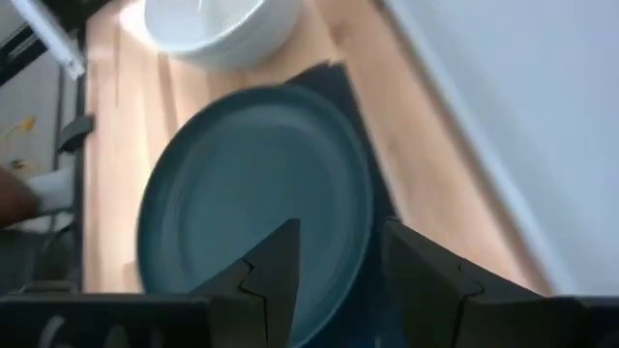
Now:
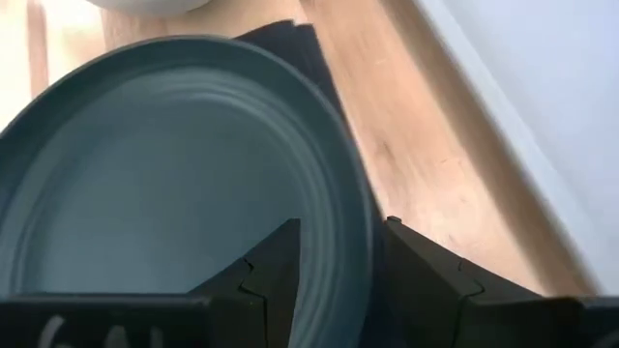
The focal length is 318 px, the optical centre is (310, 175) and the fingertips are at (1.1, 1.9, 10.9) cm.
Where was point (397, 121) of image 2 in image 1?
[403, 123]
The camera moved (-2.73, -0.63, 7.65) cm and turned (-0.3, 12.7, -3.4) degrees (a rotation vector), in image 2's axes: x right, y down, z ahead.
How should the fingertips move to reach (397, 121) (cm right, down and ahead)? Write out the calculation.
In image 1: (403, 123)
Lens distortion: small
Without the rotation = (403, 123) rotated by (0.3, -12.7, 3.4) degrees = (333, 127)
Disparity in x = 333 − 397 = -64 px
Pixels from centre = 333 − 310 = 23 px
Depth = (focal length × move right − pixels from centre × move ahead) / disparity = (318 × (-2.73) − 23 × 7.65) / (-64) = (-868.14 − 175.95) / (-64) = -1044.09 / (-64) = 16.3 cm
Right of the camera = (x − centre x) × depth / focal length = (397 − 310) × 16.3 / 318 = 4.5 cm
Down from the camera = (y − centre y) × depth / focal length = (121 − 175) × 16.3 / 318 = -2.8 cm
From the fingertips = (right, down, depth) − fingertips = (4.5, -2.8, 16.3) − (1.1, 1.9, 10.9) = (3.4, -4.7, 5.4) cm
Between the fingers? no
